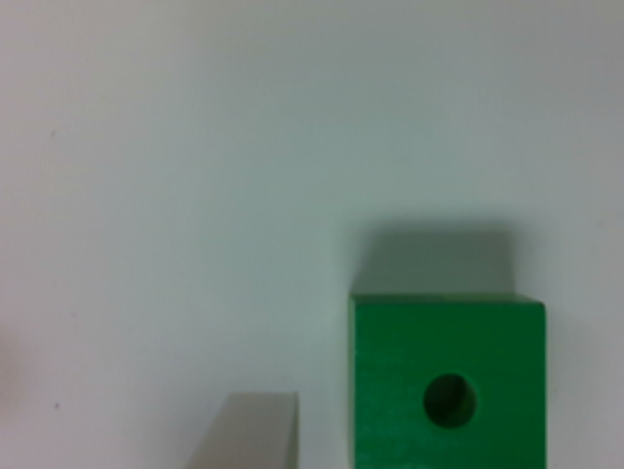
* **distance camera to point x=182, y=40:** 246 mm
* **camera-to-point x=300, y=94 distance:** 247 mm
* **camera-to-point x=585, y=430 distance:** 251 mm
* **distance from camera to point x=12, y=112:** 245 mm
* **lens-to-point x=407, y=409 distance:** 219 mm
* **range to point x=98, y=107:** 245 mm
